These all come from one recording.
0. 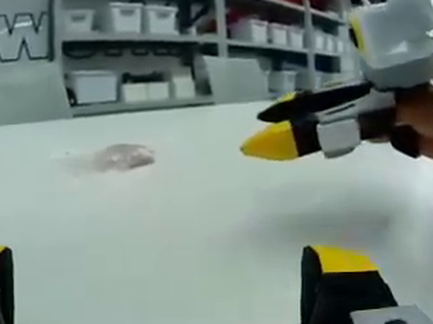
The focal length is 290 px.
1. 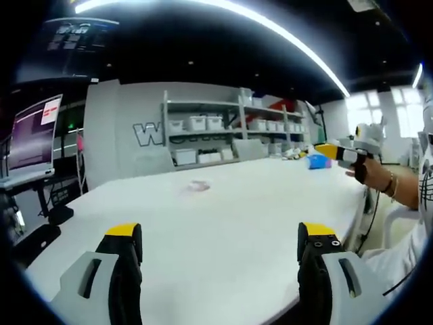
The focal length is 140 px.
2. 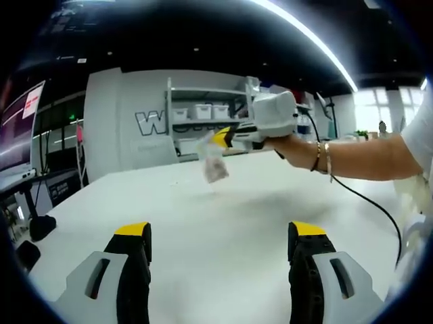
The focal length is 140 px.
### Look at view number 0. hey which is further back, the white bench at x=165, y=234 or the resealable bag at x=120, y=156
resealable bag

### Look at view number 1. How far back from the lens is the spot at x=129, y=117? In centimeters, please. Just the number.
236.6

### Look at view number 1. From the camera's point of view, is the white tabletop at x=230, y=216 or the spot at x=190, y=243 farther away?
white tabletop at x=230, y=216

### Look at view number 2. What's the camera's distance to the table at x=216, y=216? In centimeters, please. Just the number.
25.5

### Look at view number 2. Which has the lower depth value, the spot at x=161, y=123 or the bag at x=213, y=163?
bag at x=213, y=163

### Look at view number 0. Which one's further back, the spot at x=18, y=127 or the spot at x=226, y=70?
spot at x=226, y=70

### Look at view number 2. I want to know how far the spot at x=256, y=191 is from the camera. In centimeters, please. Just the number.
36.5

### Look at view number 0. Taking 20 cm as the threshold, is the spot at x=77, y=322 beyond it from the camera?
no

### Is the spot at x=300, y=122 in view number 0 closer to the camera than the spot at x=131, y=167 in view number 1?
yes

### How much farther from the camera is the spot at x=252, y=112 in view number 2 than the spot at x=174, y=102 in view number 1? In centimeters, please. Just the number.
43.0

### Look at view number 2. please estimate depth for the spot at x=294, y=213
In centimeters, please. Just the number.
22.2

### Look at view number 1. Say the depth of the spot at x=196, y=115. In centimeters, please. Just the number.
291.1

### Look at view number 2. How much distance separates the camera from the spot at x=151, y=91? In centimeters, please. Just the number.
240.3

